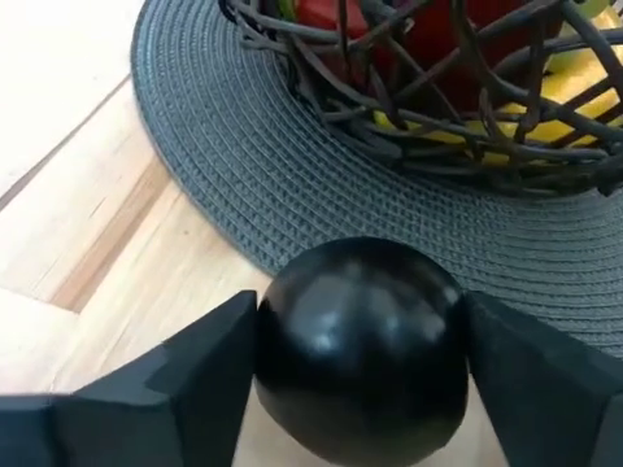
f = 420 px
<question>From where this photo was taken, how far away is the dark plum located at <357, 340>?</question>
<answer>Approx. 0.092 m.</answer>
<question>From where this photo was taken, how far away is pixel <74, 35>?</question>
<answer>Approx. 0.217 m.</answer>
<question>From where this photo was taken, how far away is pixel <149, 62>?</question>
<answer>Approx. 0.191 m.</answer>
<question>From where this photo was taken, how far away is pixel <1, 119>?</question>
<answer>Approx. 0.177 m.</answer>
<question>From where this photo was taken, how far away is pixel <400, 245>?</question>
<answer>Approx. 0.111 m.</answer>
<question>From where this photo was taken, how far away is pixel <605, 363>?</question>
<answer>Approx. 0.066 m.</answer>
